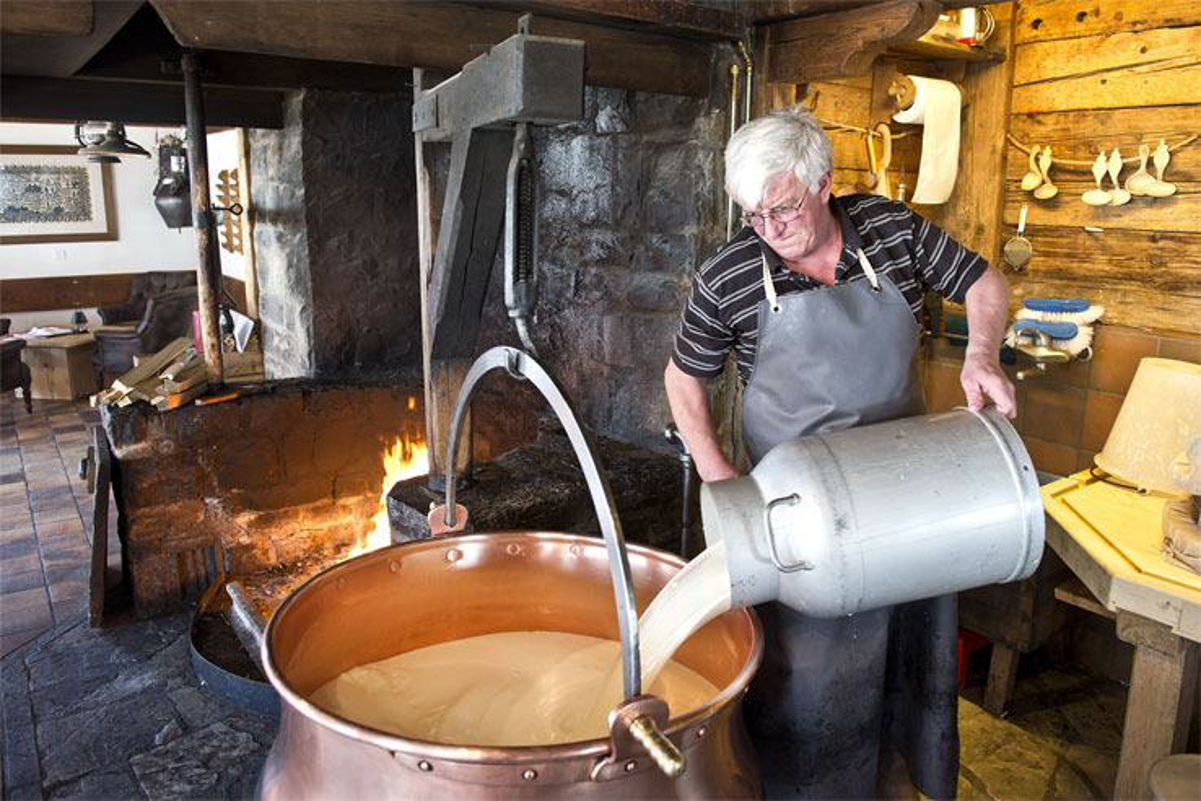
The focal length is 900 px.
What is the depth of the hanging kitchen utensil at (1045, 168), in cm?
373.6
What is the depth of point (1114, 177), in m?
3.510
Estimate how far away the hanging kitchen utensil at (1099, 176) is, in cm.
354.3
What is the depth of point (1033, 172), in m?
3.771
